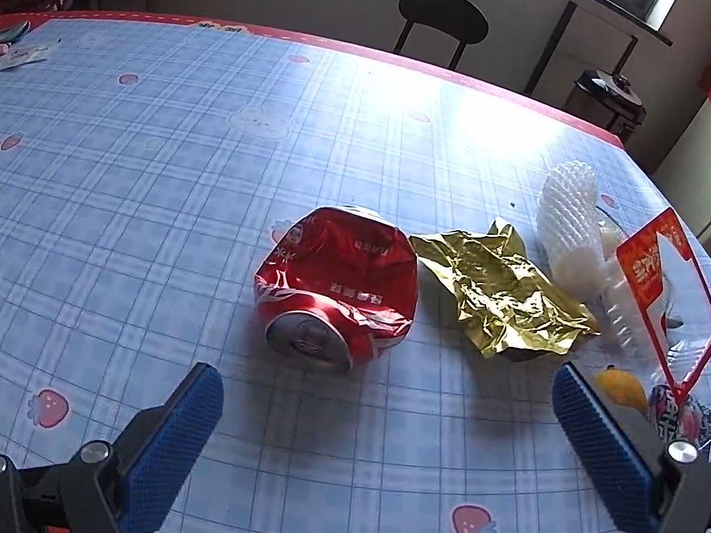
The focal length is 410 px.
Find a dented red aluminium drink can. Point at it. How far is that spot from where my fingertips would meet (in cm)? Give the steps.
Where the fingertips would meet: pixel (388, 360), depth ≈ 13.1 cm
Dented red aluminium drink can: pixel (339, 281), depth ≈ 25.1 cm
Forward = object depth − fingertip depth = 25.1 − 13.1 = 12.0 cm
Right of the fingertips ≈ -3.0 cm
Down from the fingertips ≈ -1.7 cm
Straight-line distance = √(forward² + right² + down²) = √(12.0² + (-3.0)² + (-1.7)²) = 12.5 cm
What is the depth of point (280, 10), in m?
1.14
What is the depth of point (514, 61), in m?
1.37
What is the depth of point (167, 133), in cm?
33.5
